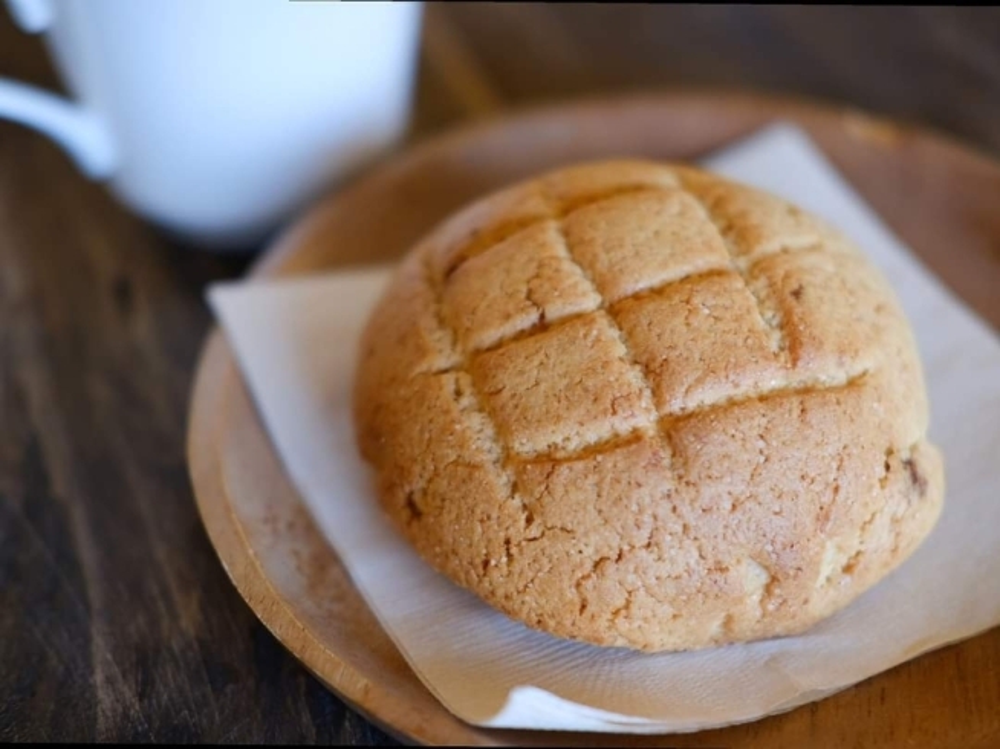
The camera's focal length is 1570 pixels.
the round sweet bun near (x=649, y=408) width (real): 107 millimetres
the round sweet bun near (x=649, y=408) depth from viewpoint: 279 millimetres
